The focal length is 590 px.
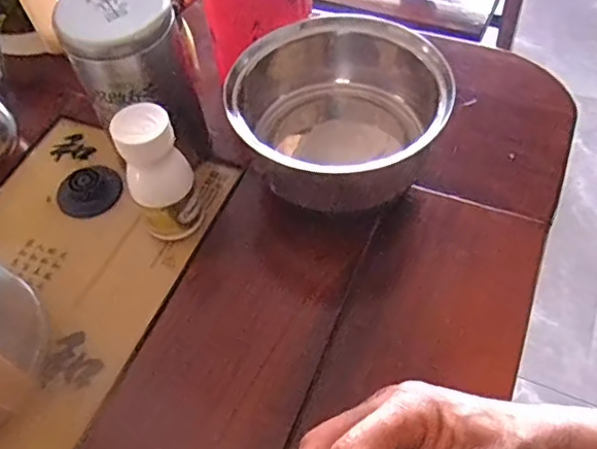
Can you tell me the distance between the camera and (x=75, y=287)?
46.7cm

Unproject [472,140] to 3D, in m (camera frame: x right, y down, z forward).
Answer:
(0.150, -0.072, 0.510)

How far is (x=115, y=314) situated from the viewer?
456 millimetres

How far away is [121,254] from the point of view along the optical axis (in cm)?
47.9

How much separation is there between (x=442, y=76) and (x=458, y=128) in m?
0.088

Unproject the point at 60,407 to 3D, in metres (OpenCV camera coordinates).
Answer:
(-0.163, 0.125, 0.404)

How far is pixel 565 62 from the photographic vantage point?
159.1 cm

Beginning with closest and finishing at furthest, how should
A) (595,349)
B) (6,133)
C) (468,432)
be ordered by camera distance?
(468,432) < (6,133) < (595,349)

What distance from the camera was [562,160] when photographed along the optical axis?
49.9cm

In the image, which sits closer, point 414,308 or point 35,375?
point 35,375

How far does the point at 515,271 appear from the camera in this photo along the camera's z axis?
45.5cm

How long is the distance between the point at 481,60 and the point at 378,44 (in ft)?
0.464

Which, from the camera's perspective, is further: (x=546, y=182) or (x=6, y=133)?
(x=6, y=133)

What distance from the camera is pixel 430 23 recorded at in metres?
1.077

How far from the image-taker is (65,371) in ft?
1.372

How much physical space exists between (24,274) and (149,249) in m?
0.101

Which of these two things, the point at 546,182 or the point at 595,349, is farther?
the point at 595,349

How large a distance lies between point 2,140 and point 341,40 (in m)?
0.319

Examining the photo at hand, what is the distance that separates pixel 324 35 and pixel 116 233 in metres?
0.235

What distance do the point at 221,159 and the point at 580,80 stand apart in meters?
1.361

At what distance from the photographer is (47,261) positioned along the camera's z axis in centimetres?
47.9

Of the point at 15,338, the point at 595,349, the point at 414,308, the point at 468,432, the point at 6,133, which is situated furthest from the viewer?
the point at 595,349

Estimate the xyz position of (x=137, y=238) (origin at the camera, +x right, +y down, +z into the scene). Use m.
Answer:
(-0.132, 0.011, 0.484)
